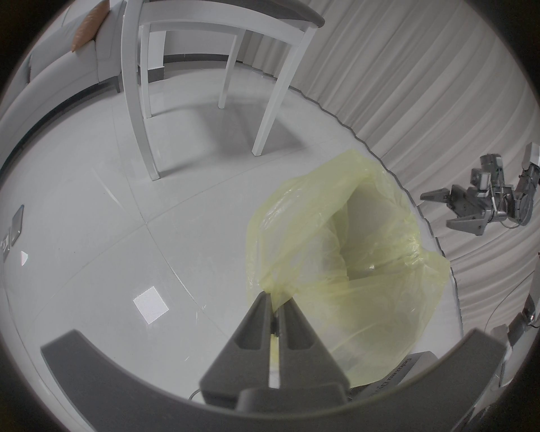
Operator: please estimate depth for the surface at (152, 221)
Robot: The depth is 28.0 cm.
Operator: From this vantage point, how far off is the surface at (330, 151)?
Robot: The depth is 72.2 cm.
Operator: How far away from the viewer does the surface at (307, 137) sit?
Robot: Estimated at 70.3 cm.
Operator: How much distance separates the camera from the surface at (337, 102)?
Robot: Around 101.5 cm.
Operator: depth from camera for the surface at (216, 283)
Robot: It's about 27.7 cm away.
